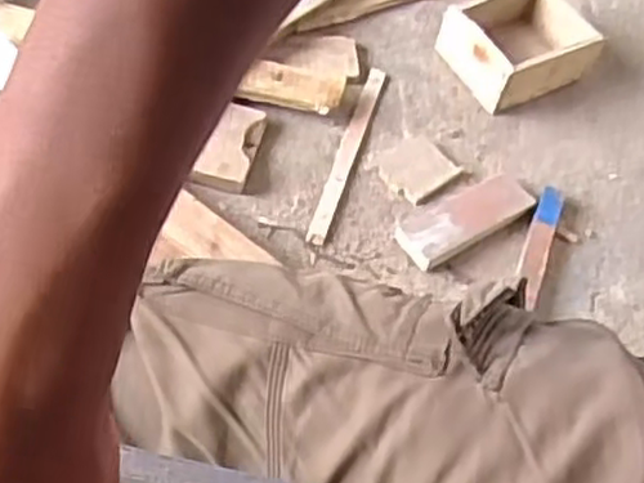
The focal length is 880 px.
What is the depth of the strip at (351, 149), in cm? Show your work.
Endpoints: (380, 69), (311, 249)
Actual span ~ 21.3 cm
Span in the image = sqrt((380 - 311)**2 + (249 - 69)**2) = 193 px
Depth = focal length * actual span / span in the image = 880 * 21.3 / 193 = 97.1 cm
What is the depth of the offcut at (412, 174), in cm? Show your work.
Endpoints: (387, 189), (444, 151)
Actual span ~ 7.5 cm
Span in the image = sqrt((444 - 387)**2 + (189 - 151)**2) = 69 px
Depth = focal length * actual span / span in the image = 880 * 7.5 / 69 = 95.7 cm
